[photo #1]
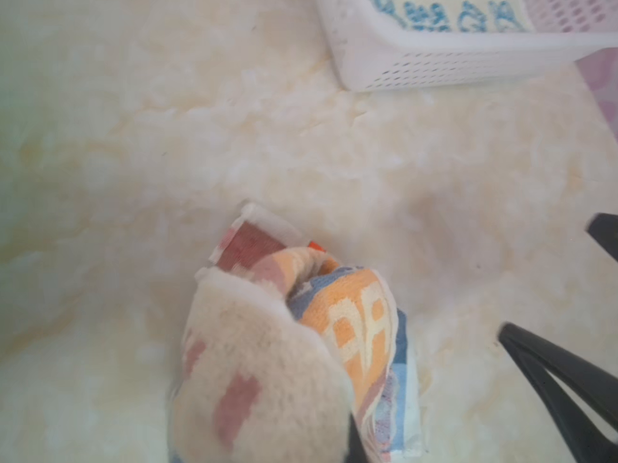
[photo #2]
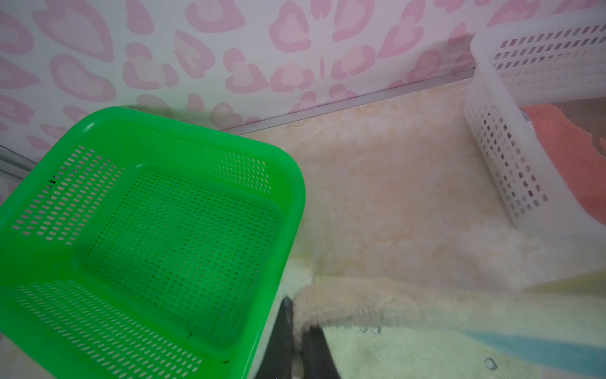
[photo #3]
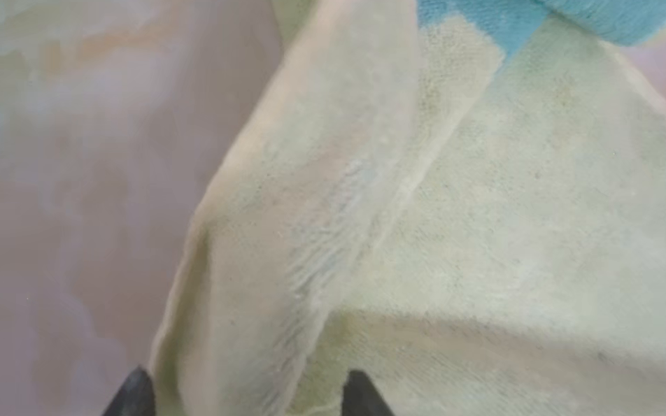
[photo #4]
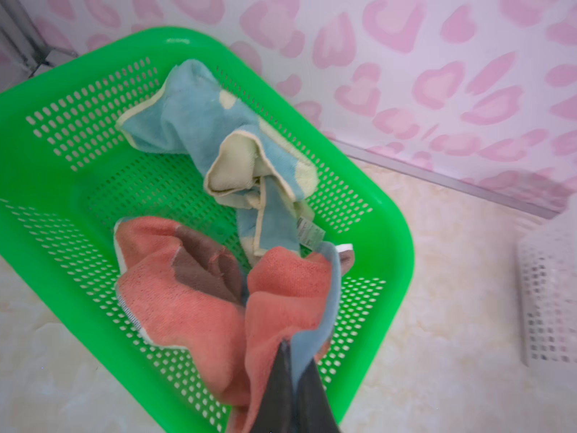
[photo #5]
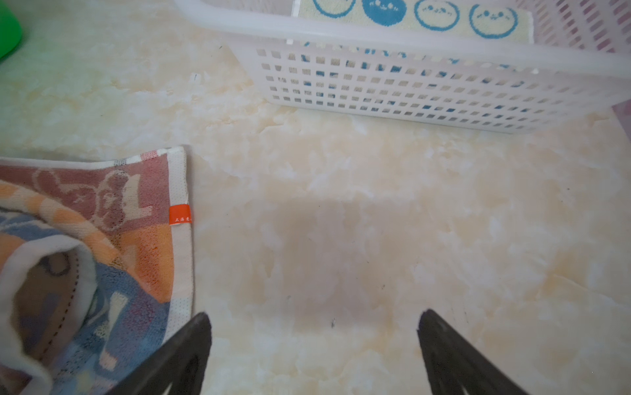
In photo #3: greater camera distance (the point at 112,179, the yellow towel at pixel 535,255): the yellow towel at pixel 535,255
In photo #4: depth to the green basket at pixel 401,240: 253 mm
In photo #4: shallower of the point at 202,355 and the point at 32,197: the point at 202,355
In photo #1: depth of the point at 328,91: 300 mm
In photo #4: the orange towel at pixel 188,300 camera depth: 194 mm
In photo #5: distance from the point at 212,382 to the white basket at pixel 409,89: 249 mm
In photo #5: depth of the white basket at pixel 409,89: 171 mm
